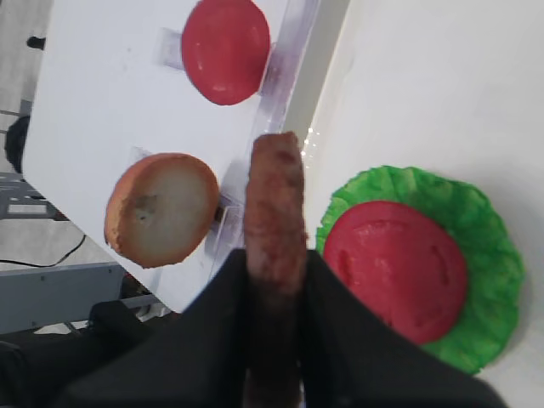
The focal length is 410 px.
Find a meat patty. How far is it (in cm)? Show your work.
Position in the image: (274, 229)
Endpoints: (248, 270), (304, 270)
Size in pixels = 304 - 248 = 56 px
True size: about 1.4 cm
Distance = focal length * true size / size in pixels = 410 * 1.4 / 56 = 10.2 cm
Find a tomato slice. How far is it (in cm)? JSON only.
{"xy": [397, 261], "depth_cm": 23.0}
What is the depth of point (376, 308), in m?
0.236
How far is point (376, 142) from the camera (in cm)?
28.2
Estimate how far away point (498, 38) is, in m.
0.240
